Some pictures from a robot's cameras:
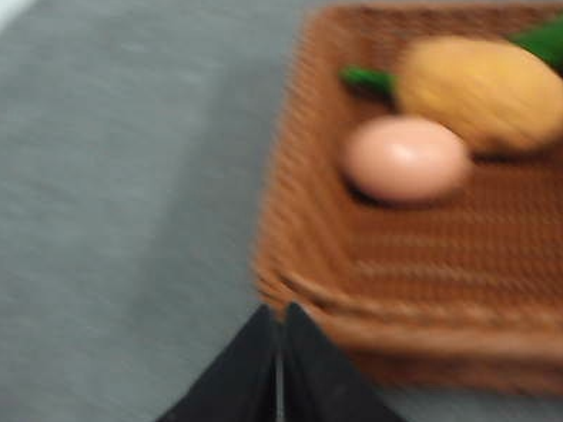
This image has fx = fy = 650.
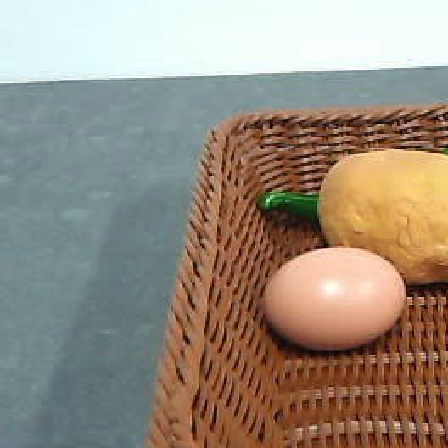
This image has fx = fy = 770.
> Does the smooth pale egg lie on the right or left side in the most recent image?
right
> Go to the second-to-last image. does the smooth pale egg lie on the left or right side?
right
